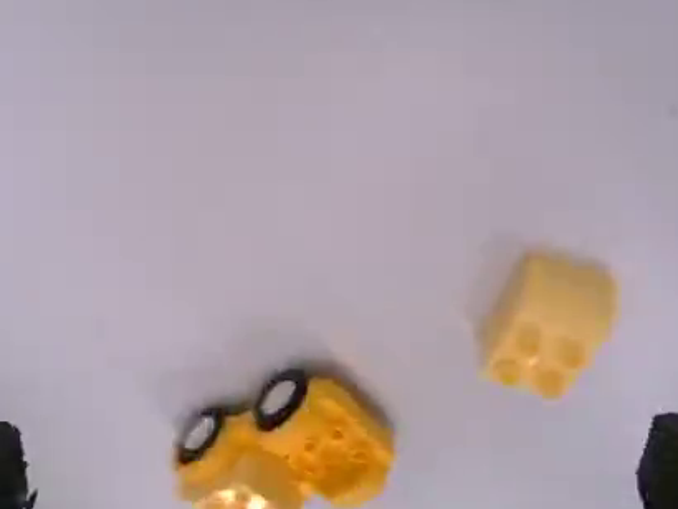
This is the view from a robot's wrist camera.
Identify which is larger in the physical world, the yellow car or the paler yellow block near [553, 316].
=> the yellow car
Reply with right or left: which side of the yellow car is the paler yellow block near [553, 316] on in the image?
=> right
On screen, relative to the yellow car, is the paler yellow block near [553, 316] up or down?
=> up
